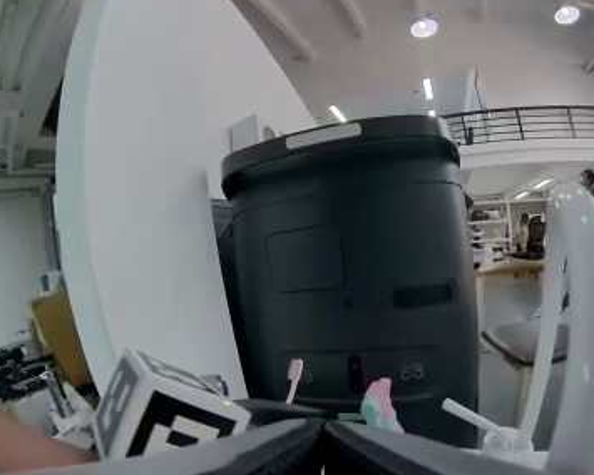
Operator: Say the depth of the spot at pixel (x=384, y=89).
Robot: 5.239 m
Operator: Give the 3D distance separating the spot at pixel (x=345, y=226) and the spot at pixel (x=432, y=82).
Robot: 6.141 m
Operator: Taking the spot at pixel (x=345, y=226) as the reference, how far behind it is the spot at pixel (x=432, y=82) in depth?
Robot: 4.338 m
